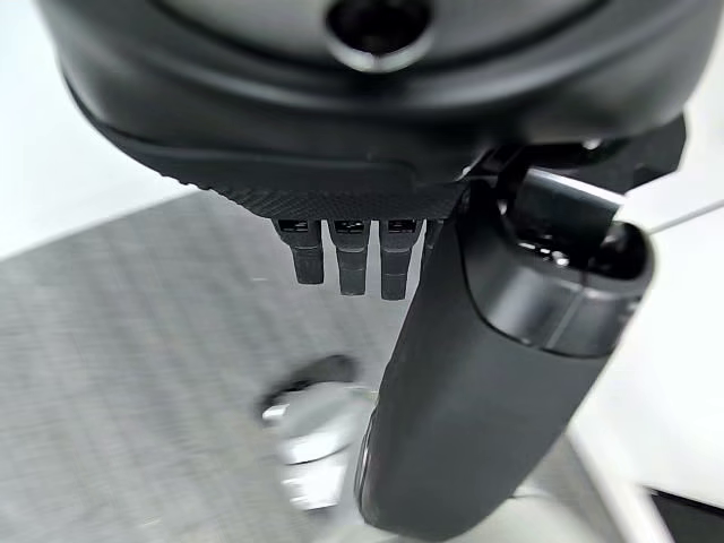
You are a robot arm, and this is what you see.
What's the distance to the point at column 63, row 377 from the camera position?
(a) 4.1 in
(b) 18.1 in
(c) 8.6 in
b
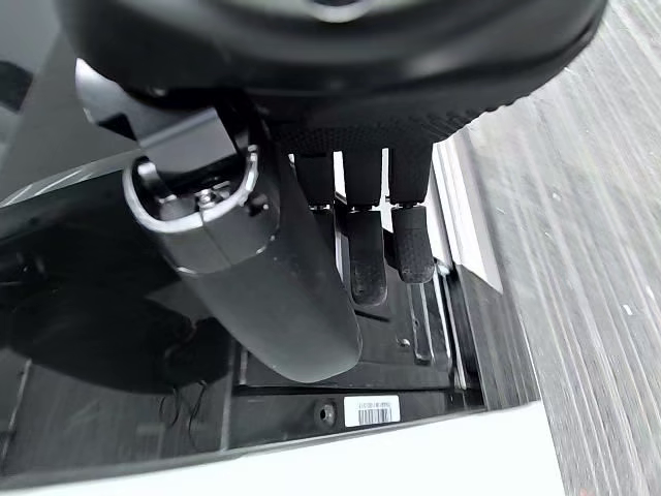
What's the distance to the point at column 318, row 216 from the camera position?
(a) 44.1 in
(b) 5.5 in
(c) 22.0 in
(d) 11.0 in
b
